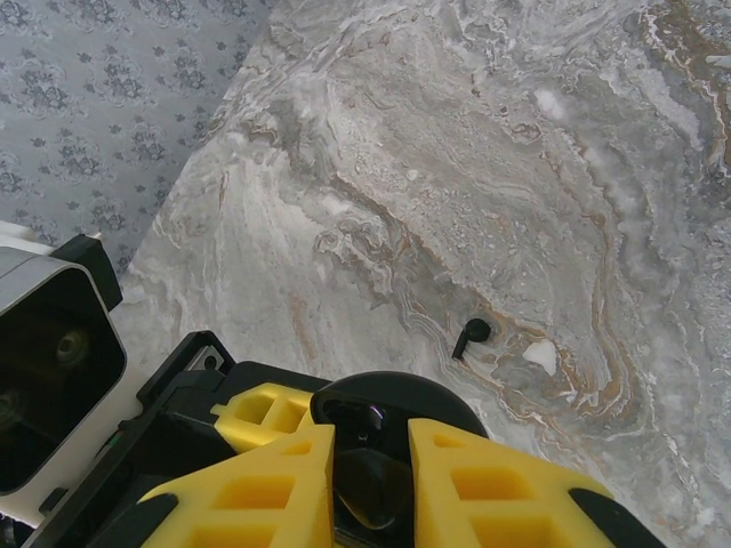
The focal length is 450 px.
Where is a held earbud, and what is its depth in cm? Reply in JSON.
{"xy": [371, 486], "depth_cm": 10.6}
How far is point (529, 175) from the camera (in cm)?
31.1
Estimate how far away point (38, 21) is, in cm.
48.6
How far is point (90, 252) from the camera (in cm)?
12.1
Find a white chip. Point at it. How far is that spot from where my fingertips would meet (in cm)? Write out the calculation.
Where the fingertips would meet: at (372, 443), depth ~ 9.3 cm
White chip: at (539, 357), depth ~ 27.3 cm
Forward = object depth - fingertip depth = 27.3 - 9.3 = 18.0 cm
Right of the fingertips ~ 10.5 cm
Down from the fingertips ~ 1.6 cm
Distance = sqrt(forward**2 + right**2 + down**2) = sqrt(18.0**2 + 10.5**2 + 1.6**2) = 20.9 cm
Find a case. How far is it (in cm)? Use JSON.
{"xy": [401, 392], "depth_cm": 10.9}
